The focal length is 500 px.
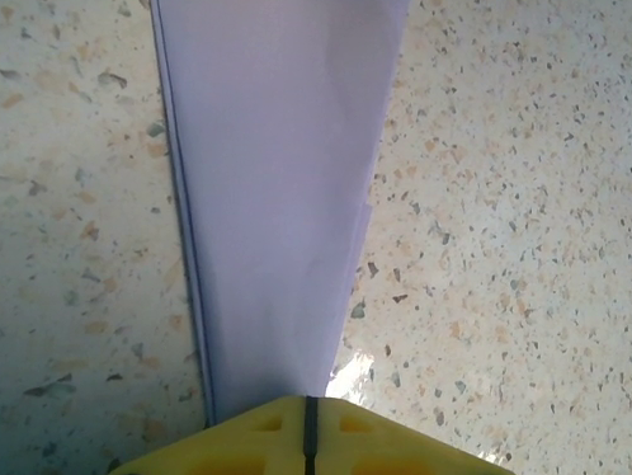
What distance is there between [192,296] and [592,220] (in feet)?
0.433

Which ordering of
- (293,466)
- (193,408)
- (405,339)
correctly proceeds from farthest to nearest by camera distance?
(405,339)
(193,408)
(293,466)

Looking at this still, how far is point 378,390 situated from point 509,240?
0.058 metres

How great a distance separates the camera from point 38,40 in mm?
78

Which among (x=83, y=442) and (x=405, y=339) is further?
(x=405, y=339)

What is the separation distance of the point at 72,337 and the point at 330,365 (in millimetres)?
49

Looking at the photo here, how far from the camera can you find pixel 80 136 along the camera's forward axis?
0.080 meters

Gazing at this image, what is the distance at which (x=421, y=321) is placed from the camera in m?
0.116

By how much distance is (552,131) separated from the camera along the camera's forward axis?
152mm

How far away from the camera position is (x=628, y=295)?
0.546 feet

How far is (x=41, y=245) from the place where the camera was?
0.075m

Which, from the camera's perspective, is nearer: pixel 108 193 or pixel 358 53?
pixel 108 193

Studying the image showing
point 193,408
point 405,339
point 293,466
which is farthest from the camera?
point 405,339

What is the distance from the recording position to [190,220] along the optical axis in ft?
0.289

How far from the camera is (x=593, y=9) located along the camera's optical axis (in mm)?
172

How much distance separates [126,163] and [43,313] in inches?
1.09

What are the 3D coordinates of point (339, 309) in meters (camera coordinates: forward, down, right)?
(0.101, 0.015, 0.005)

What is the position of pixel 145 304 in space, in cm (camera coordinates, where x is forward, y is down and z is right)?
(8.3, 1.1, -2.9)

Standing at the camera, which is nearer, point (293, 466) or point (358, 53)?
point (293, 466)

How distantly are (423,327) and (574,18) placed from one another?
12.1 cm

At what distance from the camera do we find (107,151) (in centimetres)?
8.2

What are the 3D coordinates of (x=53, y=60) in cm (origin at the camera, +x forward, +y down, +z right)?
(7.9, -2.9, -4.3)

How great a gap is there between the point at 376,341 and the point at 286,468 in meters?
0.047
